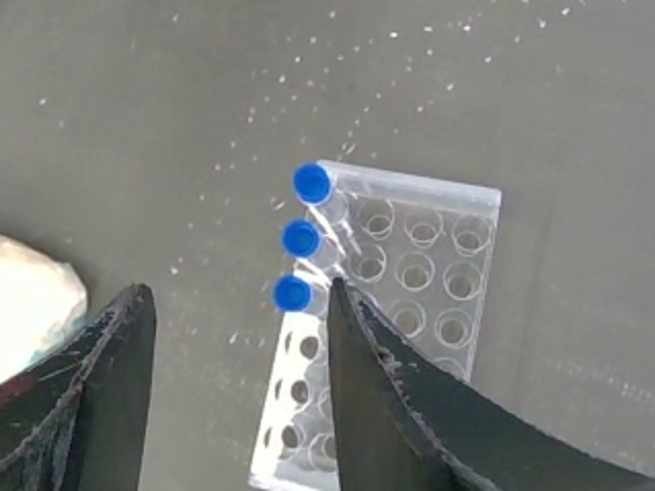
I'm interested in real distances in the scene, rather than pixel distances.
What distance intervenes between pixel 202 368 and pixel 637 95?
8.87 inches

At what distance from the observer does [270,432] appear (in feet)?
1.159

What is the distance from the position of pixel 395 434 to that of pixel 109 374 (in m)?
0.037

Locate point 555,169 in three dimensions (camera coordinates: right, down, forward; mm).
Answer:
(98, -33, 356)

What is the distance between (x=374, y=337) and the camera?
116mm

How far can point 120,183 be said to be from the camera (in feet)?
1.242

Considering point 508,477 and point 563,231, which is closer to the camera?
point 508,477

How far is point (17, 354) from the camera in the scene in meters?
0.348

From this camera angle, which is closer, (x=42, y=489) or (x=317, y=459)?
(x=42, y=489)

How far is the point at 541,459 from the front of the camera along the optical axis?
0.252ft

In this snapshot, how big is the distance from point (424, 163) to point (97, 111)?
16.0 centimetres

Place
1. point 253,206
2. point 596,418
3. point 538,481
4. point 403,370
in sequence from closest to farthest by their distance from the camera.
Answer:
point 538,481 → point 403,370 → point 596,418 → point 253,206

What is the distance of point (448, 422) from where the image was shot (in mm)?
88

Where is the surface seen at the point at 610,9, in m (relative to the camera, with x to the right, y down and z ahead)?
(0.126, -0.106, 0.363)

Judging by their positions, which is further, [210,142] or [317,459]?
[210,142]

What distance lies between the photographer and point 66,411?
0.087m

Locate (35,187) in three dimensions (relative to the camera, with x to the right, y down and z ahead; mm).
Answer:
(-143, -28, 383)

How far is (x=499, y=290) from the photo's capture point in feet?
1.155

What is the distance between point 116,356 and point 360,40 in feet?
0.963

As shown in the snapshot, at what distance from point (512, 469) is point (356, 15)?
32.9 cm

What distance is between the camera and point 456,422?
8.8 cm

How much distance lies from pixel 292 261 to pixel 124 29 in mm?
146

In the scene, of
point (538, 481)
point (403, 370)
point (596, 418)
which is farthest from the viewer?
point (596, 418)
